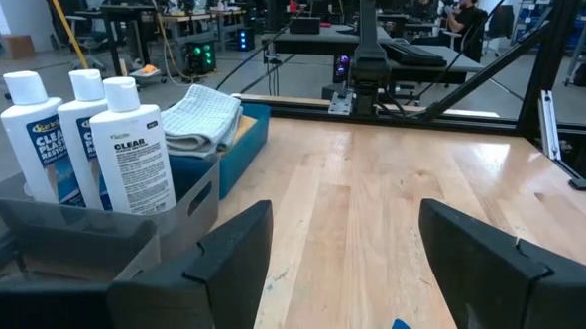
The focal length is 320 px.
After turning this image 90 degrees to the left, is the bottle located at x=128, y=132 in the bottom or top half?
bottom
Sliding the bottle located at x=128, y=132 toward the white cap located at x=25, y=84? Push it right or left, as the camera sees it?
left
